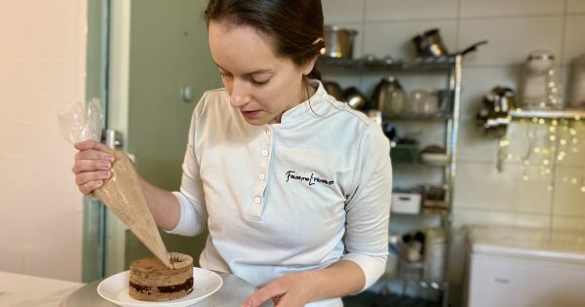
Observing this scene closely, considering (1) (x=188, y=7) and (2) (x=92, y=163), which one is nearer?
(2) (x=92, y=163)

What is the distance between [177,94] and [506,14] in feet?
5.38

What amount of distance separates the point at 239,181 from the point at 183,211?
0.16 meters

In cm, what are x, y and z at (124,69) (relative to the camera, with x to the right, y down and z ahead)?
(-52, -26, 147)

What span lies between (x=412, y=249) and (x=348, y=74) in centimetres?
98

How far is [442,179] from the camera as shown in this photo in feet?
8.11

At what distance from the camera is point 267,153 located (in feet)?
2.81

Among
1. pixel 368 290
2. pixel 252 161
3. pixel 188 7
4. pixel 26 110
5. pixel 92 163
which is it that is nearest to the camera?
pixel 92 163

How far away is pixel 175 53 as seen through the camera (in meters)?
1.72

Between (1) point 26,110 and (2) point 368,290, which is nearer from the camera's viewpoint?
(1) point 26,110

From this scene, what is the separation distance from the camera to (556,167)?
2.31 m

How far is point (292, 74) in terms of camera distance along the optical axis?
78 cm

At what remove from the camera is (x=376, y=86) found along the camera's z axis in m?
2.42

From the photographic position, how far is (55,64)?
1388mm

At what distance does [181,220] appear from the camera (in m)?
0.95

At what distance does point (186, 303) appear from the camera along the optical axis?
650mm

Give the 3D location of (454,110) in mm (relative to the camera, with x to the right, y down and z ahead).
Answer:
(743, -196, 2193)

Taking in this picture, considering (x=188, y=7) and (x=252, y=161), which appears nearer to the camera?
(x=252, y=161)

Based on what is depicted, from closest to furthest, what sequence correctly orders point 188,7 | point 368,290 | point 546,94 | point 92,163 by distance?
point 92,163 < point 188,7 < point 546,94 < point 368,290

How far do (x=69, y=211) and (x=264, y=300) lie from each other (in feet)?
3.35

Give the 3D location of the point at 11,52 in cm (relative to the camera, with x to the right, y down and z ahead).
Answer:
(-77, -28, 131)

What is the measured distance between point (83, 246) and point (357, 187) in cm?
98

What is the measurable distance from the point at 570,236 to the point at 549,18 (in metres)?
1.03
